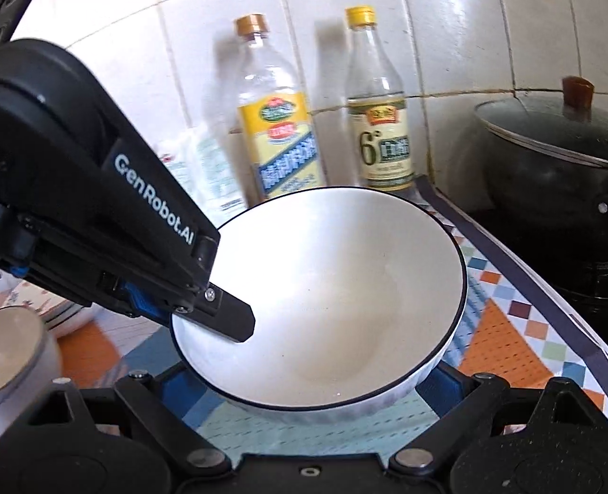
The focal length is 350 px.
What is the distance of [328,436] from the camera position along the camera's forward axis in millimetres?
179

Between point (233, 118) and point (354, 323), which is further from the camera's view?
point (233, 118)

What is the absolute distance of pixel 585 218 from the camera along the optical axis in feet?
0.79

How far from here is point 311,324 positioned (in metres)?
0.15

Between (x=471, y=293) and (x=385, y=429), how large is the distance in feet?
0.46

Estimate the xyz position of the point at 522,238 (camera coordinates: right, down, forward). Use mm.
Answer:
(227, -13, 316)

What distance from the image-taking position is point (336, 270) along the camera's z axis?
16.5cm

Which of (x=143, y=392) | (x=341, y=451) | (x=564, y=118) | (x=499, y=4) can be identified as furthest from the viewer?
(x=499, y=4)

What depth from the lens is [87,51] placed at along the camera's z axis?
35.5cm

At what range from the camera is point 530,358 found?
18.7 cm

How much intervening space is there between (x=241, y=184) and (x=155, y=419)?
39.3 cm

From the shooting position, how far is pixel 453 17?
14.65 inches

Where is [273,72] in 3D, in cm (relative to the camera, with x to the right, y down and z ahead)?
(-3.3, -19.2, 35.2)

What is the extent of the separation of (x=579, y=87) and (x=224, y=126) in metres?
0.43

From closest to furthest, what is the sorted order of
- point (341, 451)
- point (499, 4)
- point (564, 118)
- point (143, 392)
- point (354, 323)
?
point (143, 392)
point (354, 323)
point (341, 451)
point (564, 118)
point (499, 4)

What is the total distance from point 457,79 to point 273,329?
44.0cm

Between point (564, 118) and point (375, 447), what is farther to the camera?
point (564, 118)

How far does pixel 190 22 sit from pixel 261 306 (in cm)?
39.2

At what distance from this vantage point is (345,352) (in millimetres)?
138

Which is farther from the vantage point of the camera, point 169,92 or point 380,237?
point 169,92

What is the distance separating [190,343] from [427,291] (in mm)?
92

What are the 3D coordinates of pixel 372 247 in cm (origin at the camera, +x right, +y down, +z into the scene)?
(3.2, 0.0, 16.0)

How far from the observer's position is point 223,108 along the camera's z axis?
0.42m
